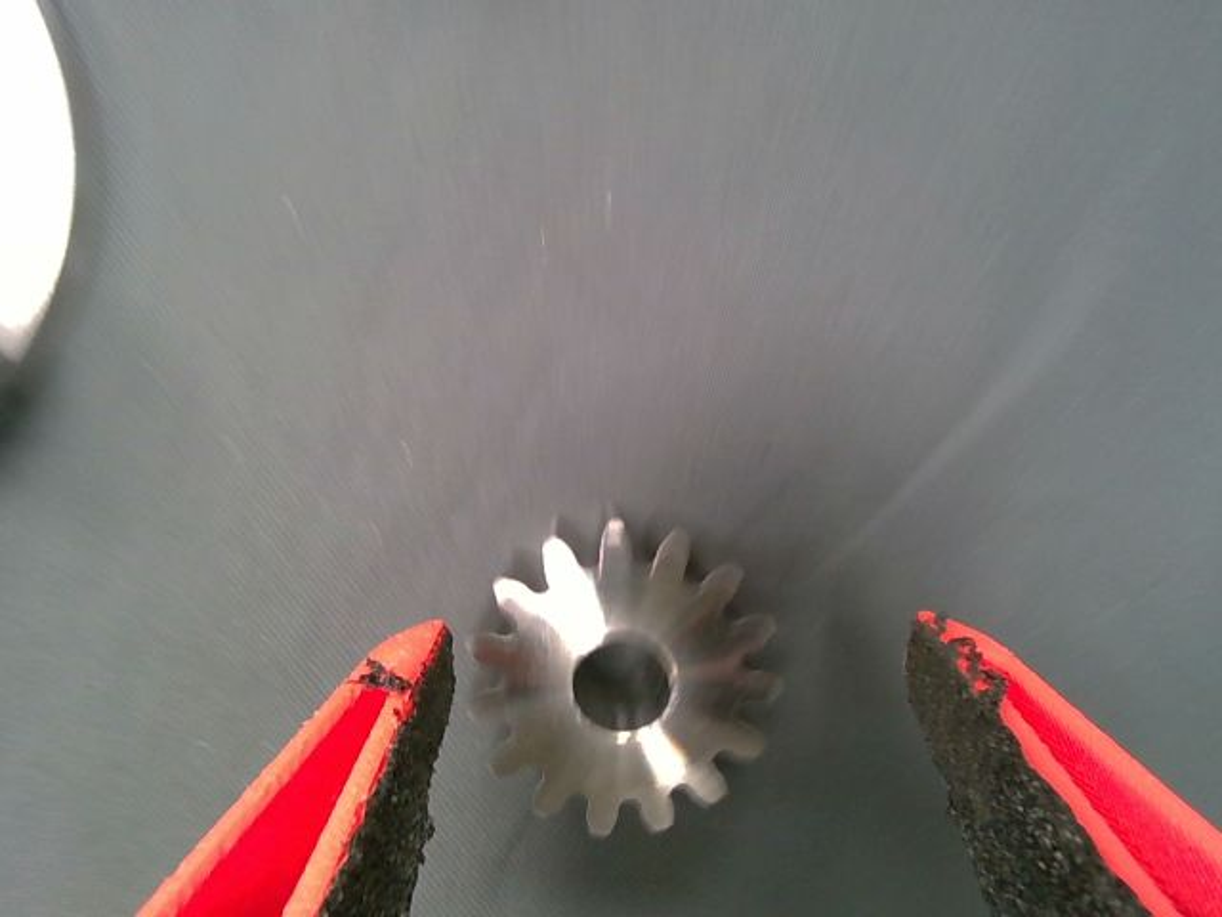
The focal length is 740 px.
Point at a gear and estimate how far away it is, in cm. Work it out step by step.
Pixel: (621, 692)
Endpoints: (613, 518), (633, 802)
Size in pixels = sqrt((633 - 613)^2 + (802 - 518)^2) = 285 px
True size ≈ 5.3 cm
Distance from the camera = focal length * true size / size in pixels = 740 * 5.3 / 285 = 13.8 cm
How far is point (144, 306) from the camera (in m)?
0.139
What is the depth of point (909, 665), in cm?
9.3
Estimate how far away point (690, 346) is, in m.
0.145
